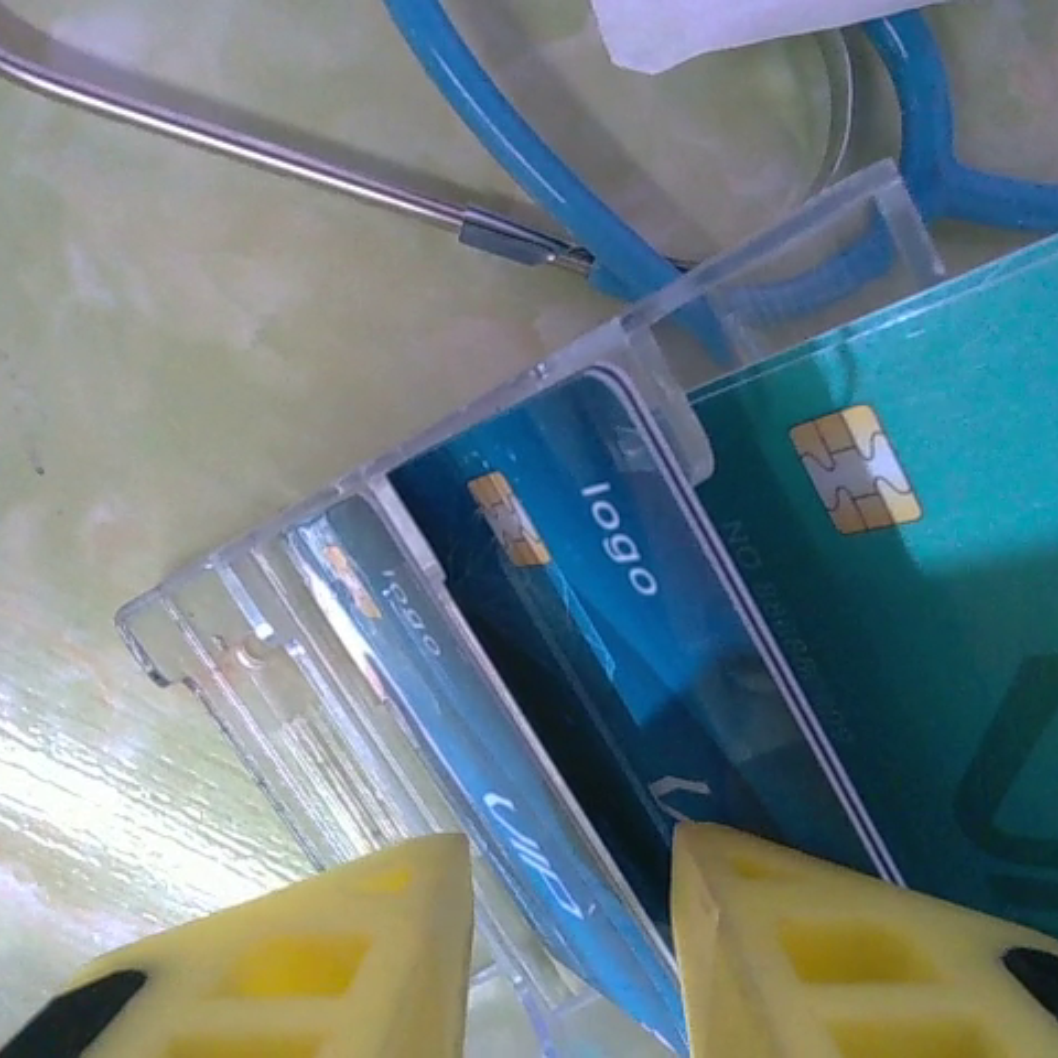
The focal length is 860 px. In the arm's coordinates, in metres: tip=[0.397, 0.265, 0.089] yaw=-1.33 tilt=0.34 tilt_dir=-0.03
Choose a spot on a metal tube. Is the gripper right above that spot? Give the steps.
Metal tube: at (219, 135)
Going straight down, the gripper lands at: (563, 828)
Offset right in the picture ≈ -0.051 m
Offset up in the picture ≈ 0.099 m
Picture right, in the arm's axes = (cos(yaw), sin(yaw)) = (cos(-1.33), sin(-1.33)) = (0.238, -0.971)
Picture up, in the arm's axes = (-sin(yaw), cos(yaw)) = (0.971, 0.238)
Move = offset right × picture right + offset up × picture up = -0.051 × (0.238, -0.971) + 0.099 × (0.971, 0.238) = (0.084, 0.073) m
Goal = tip + move = (0.397, 0.265) + (0.084, 0.073) = (0.481, 0.338) m
Distance to move = √(0.084² + 0.073²) = 0.111 m
Lined up (within 0.02 m)? 0.111 ≥ 0.02, so no
